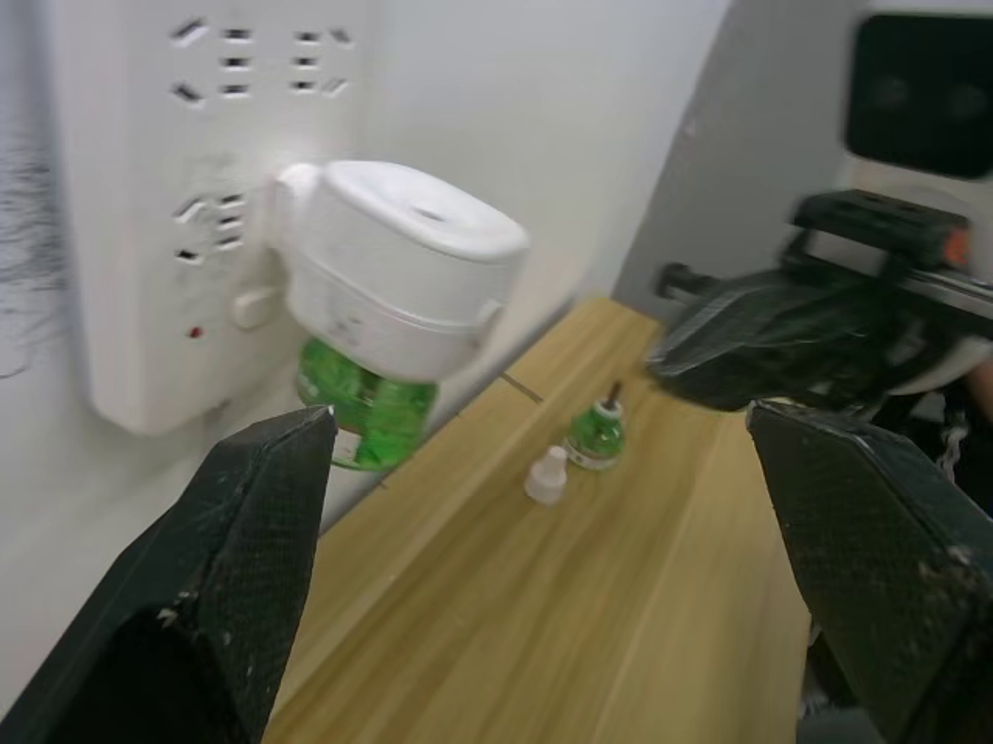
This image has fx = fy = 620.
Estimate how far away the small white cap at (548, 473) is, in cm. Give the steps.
Physical size ≈ 4.2 cm
Opposite edges: (539, 501), (558, 447)
Apparent size = √((558 − 539)² + (501 − 447)²) = 57 px
Distance = focal length × physical size / apparent size = 620 × 4.2 / 57 = 45.7 cm
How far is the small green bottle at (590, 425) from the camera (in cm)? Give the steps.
Physical size ≈ 4.0 cm
Opposite edges: (571, 425), (622, 425)
Apparent size = 622 − 571 = 51 px
Distance = focal length × physical size / apparent size = 620 × 4.0 / 51 = 48.6 cm
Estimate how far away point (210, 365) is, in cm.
18.3
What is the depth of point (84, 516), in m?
0.204
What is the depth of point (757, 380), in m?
0.140
